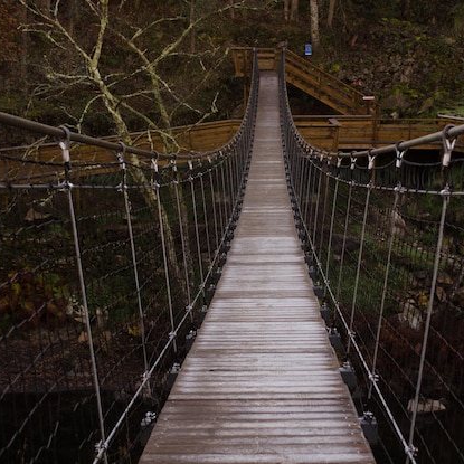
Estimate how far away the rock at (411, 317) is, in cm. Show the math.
Endpoints: (398, 314), (421, 325)
Actual size ≈ 31.7 cm
Size in the image = √((421 − 398)² + (325 − 314)²) = 25 px
Focal length ≈ 490 px
Depth = focal length × actual size ÷ size in the image = 490 × 31.7 ÷ 25 = 621.3 cm
